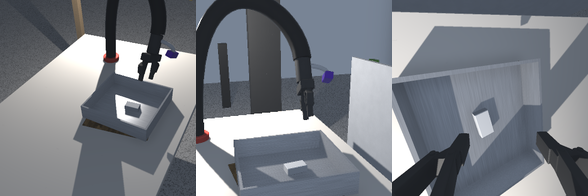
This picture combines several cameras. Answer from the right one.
Operator: From this vantage point, how far off is pixel (393, 35)? (Unit: centimeters) Tell me briefly.
Robot: Estimated at 18.9 cm.
Operator: Please tell me the depth of pixel (414, 155) as seen from the camera. (Unit: centimeters) Tell me briefly.
Robot: Its depth is about 17.2 cm.
Operator: Is the block at (483, 122) further back in the scene than pixel (568, 143)?
Robot: Nope.
Operator: Tell me whether the bin at (451, 114) is closer to the camera than pixel (571, 122).
Robot: Yep.
